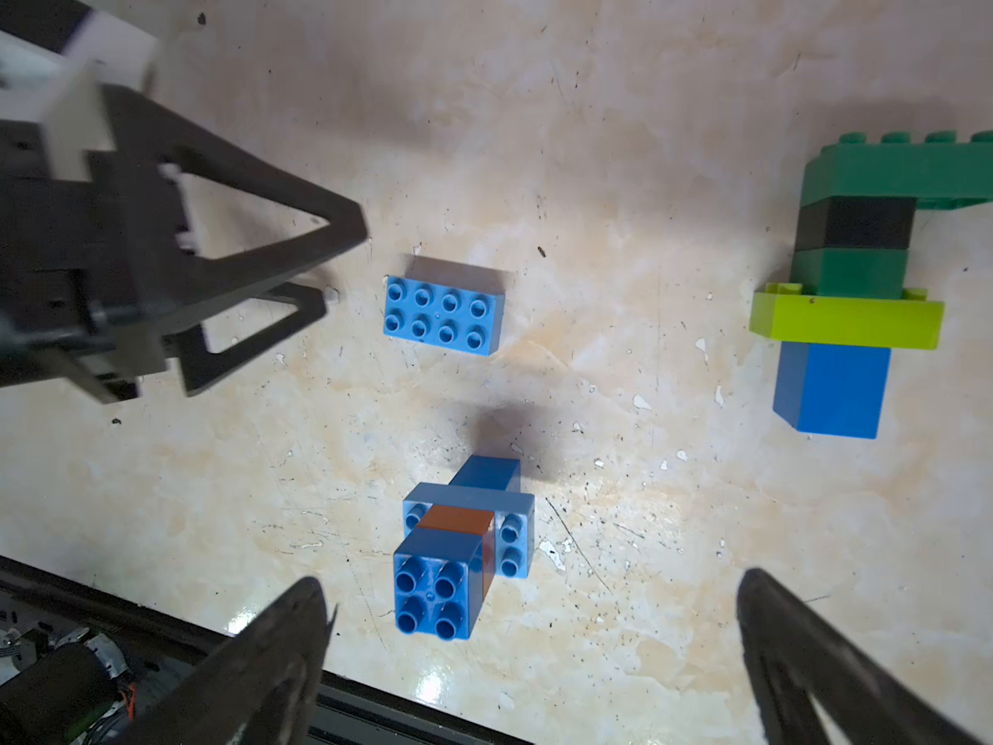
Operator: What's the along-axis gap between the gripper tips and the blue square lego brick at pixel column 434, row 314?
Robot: 0.152 m
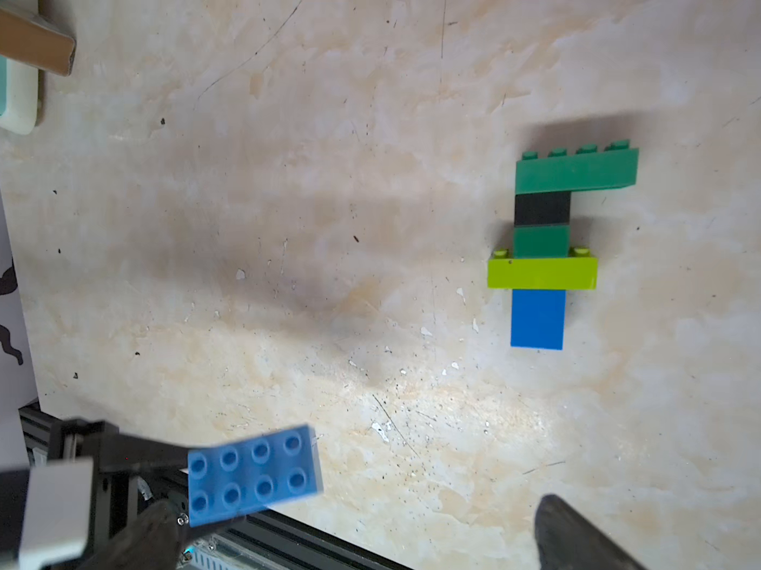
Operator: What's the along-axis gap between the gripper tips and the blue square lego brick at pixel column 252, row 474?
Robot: 0.066 m
